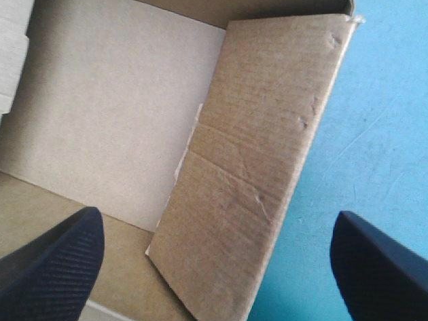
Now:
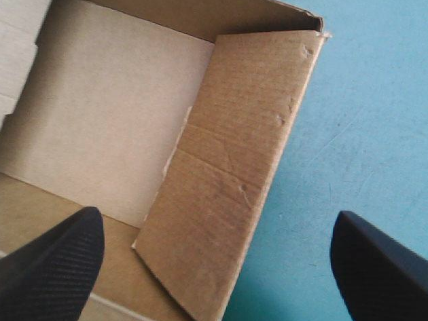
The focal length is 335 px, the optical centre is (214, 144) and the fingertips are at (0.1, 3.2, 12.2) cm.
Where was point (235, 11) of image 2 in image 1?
out of view
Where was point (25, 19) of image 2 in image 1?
[12, 8]
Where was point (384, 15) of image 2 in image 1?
out of view
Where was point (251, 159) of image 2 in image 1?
[269, 166]
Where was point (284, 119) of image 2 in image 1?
[307, 122]
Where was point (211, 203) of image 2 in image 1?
[226, 213]
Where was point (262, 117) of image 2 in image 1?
[281, 118]
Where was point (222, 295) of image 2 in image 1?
[240, 313]
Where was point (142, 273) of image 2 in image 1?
[155, 282]
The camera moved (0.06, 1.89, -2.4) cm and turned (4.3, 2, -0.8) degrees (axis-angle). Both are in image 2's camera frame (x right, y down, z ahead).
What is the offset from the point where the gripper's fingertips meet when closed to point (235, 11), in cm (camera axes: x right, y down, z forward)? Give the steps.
Same point in image 1: out of view, so can't triangulate
Estimated depth ≈ 21.8 cm
Right of the camera = (x - centre x) × depth / focal length = (235 - 214) × 21.8 / 335 = 1.4 cm
Down from the camera = (y - centre y) × depth / focal length = (11 - 144) × 21.8 / 335 = -8.7 cm
From the fingertips = (right, down, depth) - fingertips = (1.4, -8.7, 21.8) - (0.1, 3.2, 12.2) = (1.3, -11.9, 9.6) cm
If I closed now, would that point be between the fingertips? no
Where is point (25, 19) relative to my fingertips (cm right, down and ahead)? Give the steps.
Same point in image 1: (12, 8)
Lens distortion: small
With the camera's turn undone = (12, 8) rotated by (-4.3, -2, 0.8) degrees = (3, 31)
Disparity in x = 3 - 25 = -22 px
Pixels from centre = 3 - 214 = -211 px
Depth = (focal length × move right - pixels from centre × move ahead) / disparity = (335 × 0.06 - (-211) × (-2.4)) / (-22) = (20.1 - 506.4) / (-22) = -486.3 / (-22) = 22.1 cm
Right of the camera ≈ -12.3 cm
Down from the camera ≈ -8.2 cm
From the fingertips = (right, down, depth) - fingertips = (-12.3, -8.2, 22.1) - (0.1, 3.2, 12.2) = (-12.4, -11.4, 9.9) cm
If I closed now, would that point be between the fingertips? no
